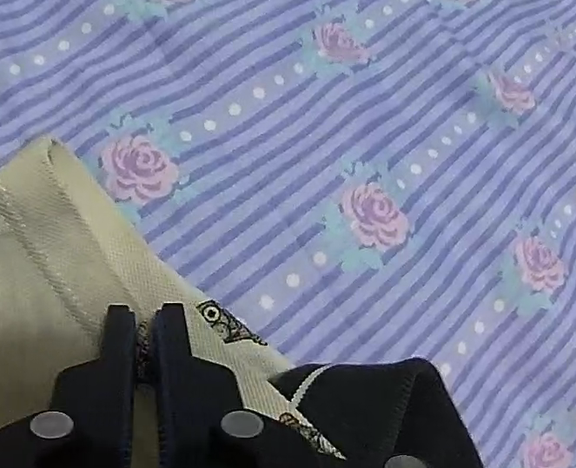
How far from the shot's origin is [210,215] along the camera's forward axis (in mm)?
144

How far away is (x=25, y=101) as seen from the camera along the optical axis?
14.1 centimetres

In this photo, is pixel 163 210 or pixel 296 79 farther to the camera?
pixel 296 79

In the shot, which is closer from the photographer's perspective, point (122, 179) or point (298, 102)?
point (122, 179)

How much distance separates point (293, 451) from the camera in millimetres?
76

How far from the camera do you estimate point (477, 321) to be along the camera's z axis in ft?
0.523

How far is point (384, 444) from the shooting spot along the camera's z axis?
0.116m

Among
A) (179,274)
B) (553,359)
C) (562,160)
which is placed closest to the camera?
(179,274)

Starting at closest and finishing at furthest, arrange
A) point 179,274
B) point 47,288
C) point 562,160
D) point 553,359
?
point 47,288, point 179,274, point 553,359, point 562,160

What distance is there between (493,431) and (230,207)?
4.17 inches

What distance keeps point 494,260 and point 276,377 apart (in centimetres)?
8.7

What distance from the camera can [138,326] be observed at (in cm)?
11.8

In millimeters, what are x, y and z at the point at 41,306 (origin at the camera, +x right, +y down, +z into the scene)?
(-56, 18, 114)

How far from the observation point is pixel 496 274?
0.546 ft

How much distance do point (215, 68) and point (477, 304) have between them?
11.1 cm

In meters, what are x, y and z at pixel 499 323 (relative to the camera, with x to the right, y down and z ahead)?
(0.069, 0.029, 0.161)

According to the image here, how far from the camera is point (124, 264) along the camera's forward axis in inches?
4.92

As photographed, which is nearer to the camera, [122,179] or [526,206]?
[122,179]

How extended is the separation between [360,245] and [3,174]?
3.90 inches

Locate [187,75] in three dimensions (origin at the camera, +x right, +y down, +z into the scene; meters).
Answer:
(-0.030, -0.049, 0.158)

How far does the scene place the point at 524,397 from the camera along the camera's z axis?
156 mm

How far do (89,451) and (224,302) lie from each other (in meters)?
0.069
